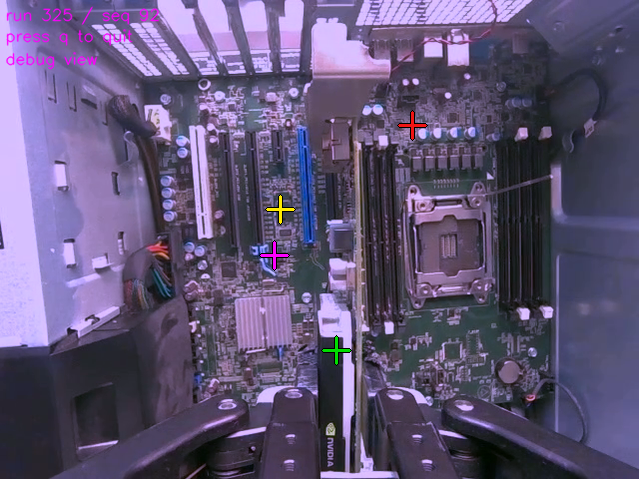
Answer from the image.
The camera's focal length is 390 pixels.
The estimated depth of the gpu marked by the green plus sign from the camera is 0.123 m.
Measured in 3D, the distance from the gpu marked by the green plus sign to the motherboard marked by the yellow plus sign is 0.207 m.
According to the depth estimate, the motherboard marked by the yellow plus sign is 0.318 m from the camera.
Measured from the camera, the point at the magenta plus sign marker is 0.321 m away.
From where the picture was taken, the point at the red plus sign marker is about 0.319 m away.
